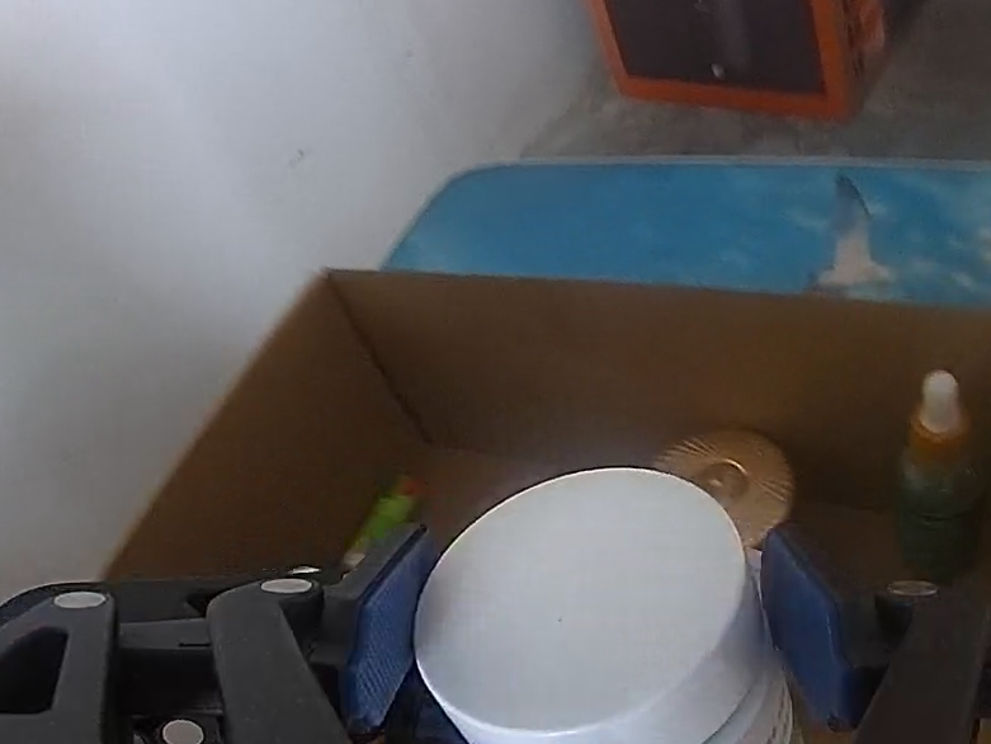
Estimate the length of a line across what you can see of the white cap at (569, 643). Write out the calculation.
True size ≈ 4.2 cm
Opposite edges: (432, 694), (753, 575)
Size in pixels = √((753 − 432)² + (694 − 575)²) = 342 px
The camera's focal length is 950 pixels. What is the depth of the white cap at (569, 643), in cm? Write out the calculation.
Depth = focal length × true size ÷ size in pixels = 950 × 4.2 ÷ 342 = 11.7 cm
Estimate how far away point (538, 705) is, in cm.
10.4
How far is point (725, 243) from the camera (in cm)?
50.0
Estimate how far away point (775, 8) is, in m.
1.252
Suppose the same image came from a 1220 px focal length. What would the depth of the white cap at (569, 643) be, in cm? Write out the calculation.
Depth = focal length × true size ÷ size in pixels = 1220 × 4.2 ÷ 342 = 15.0 cm
